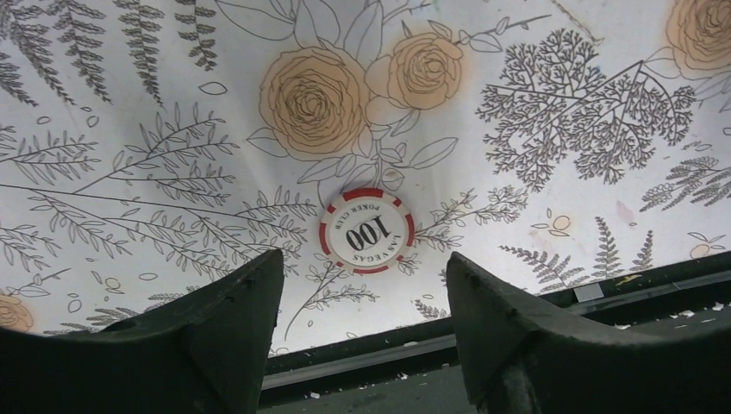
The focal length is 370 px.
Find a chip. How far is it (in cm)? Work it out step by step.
Location: (366, 224)
Edge pixels: (319, 231), (415, 231)
Span in the image = 415 - 319 = 96 px
Physical span ≈ 4.1 cm
Distance from the camera = focal length · physical span / span in the image = 370 · 4.1 / 96 = 15.8 cm
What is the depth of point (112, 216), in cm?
15.0
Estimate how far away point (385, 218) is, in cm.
15.7
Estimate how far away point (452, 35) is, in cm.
12.7
